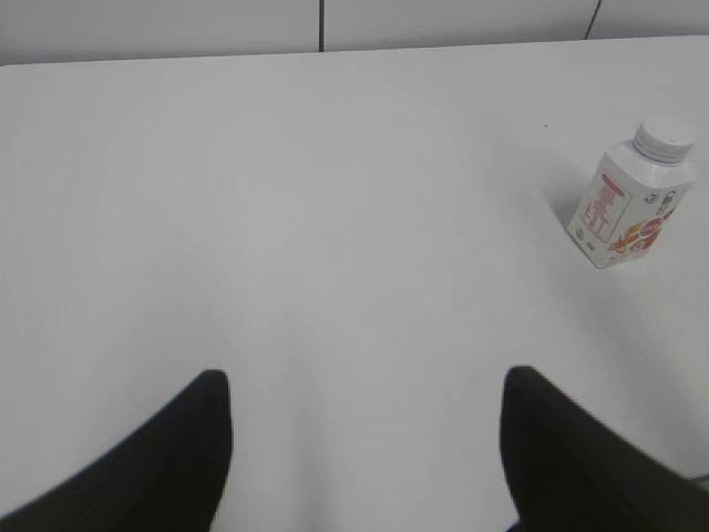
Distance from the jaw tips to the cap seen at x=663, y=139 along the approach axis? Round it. About 0.31 metres
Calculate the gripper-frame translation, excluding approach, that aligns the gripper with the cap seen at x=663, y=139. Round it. Right: 0.23 metres; up: 0.00 metres
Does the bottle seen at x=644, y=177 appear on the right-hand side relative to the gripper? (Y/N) Y
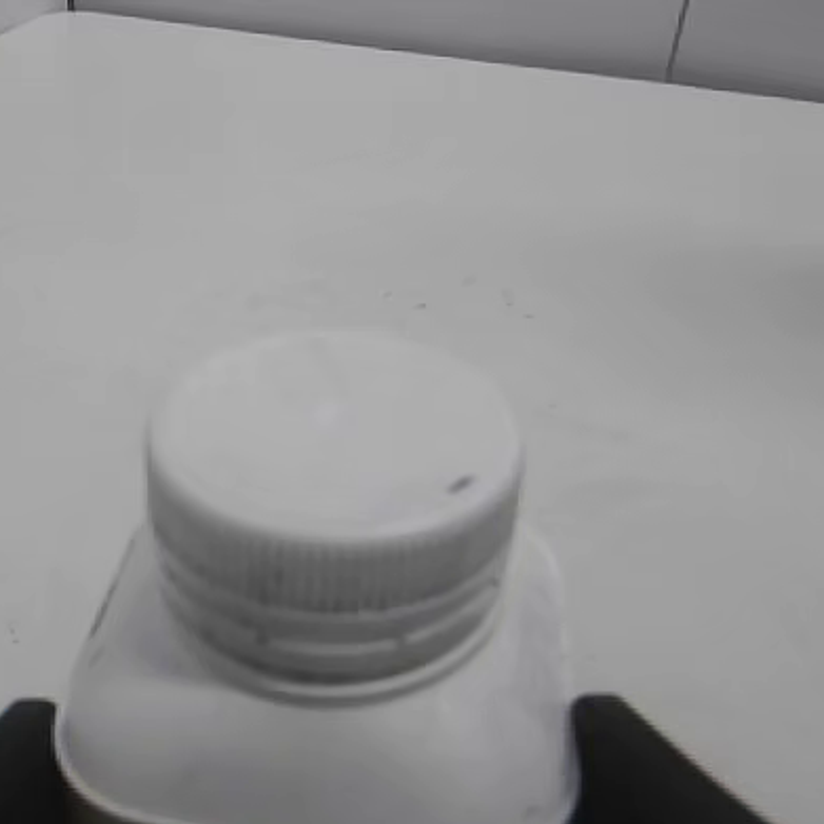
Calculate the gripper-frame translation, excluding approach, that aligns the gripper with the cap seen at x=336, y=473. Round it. Right: 0.00 metres; up: 0.04 metres
